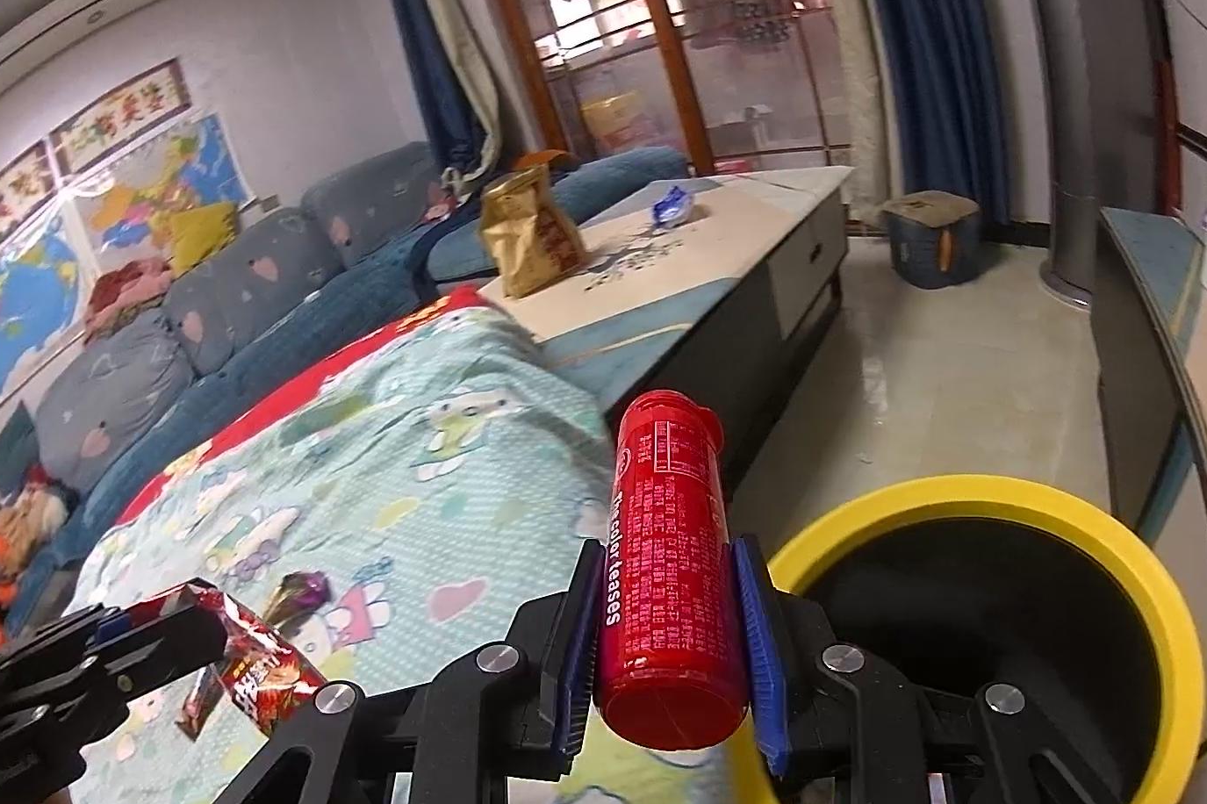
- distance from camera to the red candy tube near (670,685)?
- 8.0 cm
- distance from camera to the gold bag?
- 103.4 cm
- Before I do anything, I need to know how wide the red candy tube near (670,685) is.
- 2.5 cm
